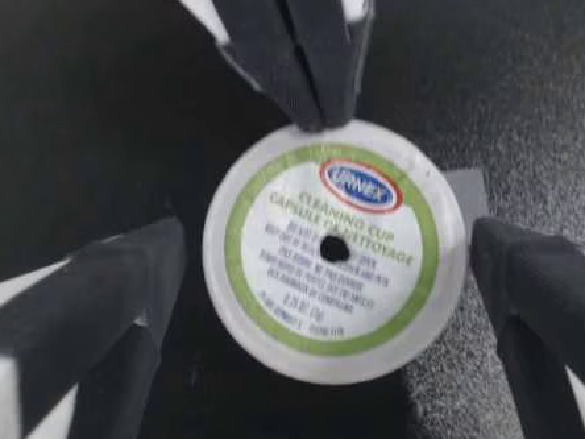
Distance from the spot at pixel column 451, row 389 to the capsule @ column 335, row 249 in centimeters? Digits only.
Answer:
4.9
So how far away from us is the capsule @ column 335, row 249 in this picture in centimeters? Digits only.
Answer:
16.3
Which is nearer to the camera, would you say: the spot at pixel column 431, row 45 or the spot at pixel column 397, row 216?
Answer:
spot at pixel column 397, row 216
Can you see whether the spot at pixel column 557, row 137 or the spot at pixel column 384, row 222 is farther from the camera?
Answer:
spot at pixel column 557, row 137
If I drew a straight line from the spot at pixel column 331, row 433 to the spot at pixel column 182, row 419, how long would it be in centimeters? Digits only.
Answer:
3.3
